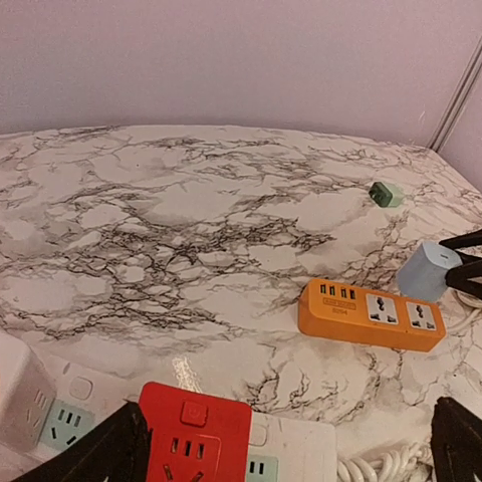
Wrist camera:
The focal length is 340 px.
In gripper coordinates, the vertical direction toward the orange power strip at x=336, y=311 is down.
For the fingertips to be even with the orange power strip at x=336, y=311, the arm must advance 0.195 m.
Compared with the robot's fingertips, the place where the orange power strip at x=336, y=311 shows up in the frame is higher.
